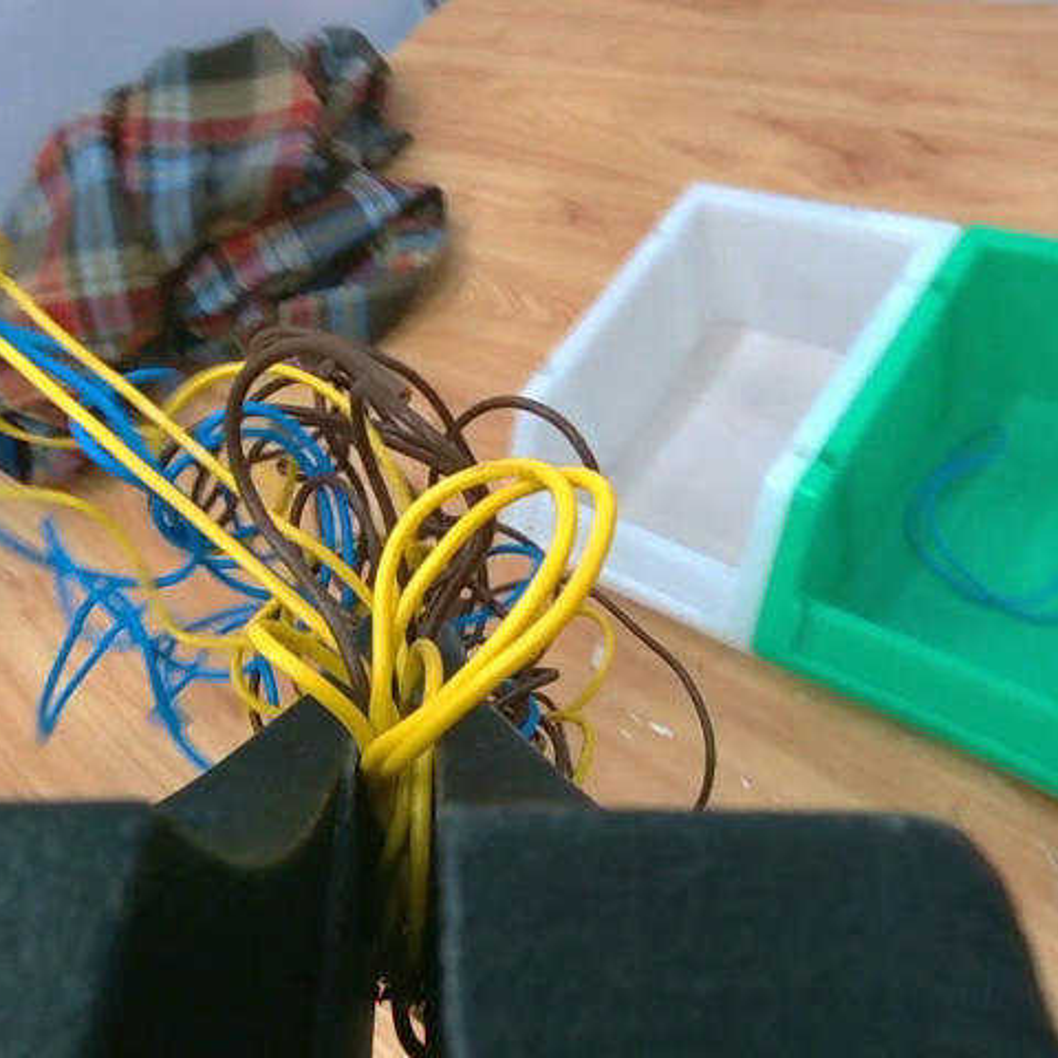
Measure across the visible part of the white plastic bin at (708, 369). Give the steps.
True size ≈ 18.5 cm
Edges: (602, 581), (799, 199)
Size in the image = √((799 - 602)² + (581 - 199)²) = 430 px
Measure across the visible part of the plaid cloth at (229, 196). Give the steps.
True size ≈ 22.9 cm
Edges: (8, 226), (380, 177)
Size in the image = √((380 - 8)² + (226 - 177)²) = 375 px
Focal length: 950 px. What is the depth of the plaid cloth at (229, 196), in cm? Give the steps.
Distance from the camera = focal length · true size / size in the image = 950 · 22.9 / 375 = 58.0 cm
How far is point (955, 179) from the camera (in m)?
0.489
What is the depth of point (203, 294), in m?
0.570
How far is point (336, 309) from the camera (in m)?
0.546
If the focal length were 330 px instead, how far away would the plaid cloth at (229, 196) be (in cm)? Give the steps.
Distance from the camera = focal length · true size / size in the image = 330 · 22.9 / 375 = 20.2 cm
